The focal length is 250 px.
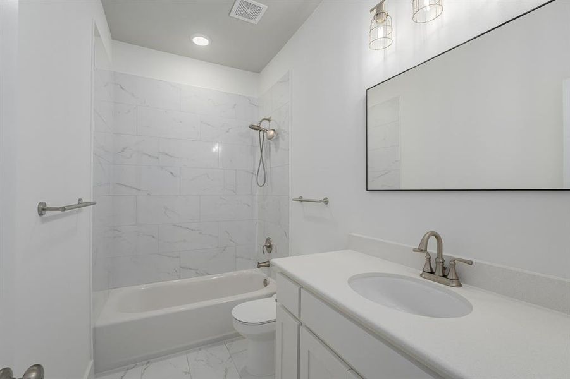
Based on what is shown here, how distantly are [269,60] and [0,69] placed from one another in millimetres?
2586

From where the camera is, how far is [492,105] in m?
0.91

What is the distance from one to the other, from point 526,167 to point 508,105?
0.22 m

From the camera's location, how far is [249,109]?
2.97 metres

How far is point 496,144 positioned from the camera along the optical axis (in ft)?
2.95

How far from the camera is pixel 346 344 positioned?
825 mm

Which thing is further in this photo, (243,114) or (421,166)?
(243,114)

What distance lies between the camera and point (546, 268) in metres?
0.78

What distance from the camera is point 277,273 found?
131 cm

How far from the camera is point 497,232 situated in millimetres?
895

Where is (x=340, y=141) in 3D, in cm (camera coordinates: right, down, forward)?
(37, -32, 167)

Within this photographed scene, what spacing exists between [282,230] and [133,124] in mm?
1773

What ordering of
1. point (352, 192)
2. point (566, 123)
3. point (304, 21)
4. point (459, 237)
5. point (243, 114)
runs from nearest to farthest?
point (566, 123), point (459, 237), point (352, 192), point (304, 21), point (243, 114)

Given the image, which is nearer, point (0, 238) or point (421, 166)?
point (0, 238)

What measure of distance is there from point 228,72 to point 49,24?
197 centimetres

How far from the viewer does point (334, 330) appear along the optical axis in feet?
2.88

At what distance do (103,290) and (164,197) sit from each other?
3.08 feet

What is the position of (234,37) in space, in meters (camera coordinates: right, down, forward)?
(-0.46, -1.39, 2.28)

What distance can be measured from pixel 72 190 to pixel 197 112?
1640mm

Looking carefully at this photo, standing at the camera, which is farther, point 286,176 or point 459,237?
point 286,176

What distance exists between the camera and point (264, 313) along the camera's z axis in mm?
1729

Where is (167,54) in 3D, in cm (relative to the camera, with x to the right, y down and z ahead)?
(-121, -139, 256)

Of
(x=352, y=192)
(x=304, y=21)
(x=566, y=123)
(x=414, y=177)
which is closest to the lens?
(x=566, y=123)
